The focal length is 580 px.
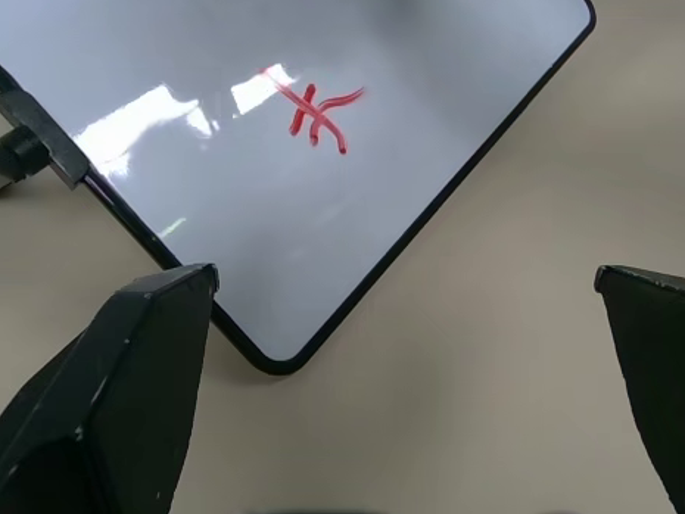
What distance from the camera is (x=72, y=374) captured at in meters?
0.07

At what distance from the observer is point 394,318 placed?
0.23 meters

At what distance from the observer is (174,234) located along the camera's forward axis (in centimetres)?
19.1

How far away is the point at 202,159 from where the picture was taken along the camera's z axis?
7.79 inches

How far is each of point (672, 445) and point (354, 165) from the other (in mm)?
166

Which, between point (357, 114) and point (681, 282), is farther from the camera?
point (357, 114)

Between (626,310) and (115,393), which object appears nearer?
(115,393)

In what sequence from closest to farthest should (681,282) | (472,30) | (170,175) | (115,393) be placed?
(115,393)
(681,282)
(170,175)
(472,30)

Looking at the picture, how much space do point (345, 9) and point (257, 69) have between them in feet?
0.17

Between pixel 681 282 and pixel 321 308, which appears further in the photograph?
pixel 321 308

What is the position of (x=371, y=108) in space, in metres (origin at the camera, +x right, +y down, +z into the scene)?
(0.012, -0.061, 0.235)

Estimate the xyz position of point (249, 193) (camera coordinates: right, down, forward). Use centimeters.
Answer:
(-3.2, -2.2, 20.5)

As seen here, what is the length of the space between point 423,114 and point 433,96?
0.036 feet

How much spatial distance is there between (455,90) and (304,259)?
0.362 feet

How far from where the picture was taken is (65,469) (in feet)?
0.20

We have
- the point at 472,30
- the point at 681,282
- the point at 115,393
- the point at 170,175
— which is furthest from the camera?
the point at 472,30

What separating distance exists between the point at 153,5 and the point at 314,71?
6.1cm

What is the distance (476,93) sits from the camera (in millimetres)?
266

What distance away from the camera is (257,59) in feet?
0.69

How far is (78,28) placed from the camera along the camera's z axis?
181 mm

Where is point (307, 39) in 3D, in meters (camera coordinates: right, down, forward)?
(-0.014, -0.085, 0.223)

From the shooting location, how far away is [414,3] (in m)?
0.25
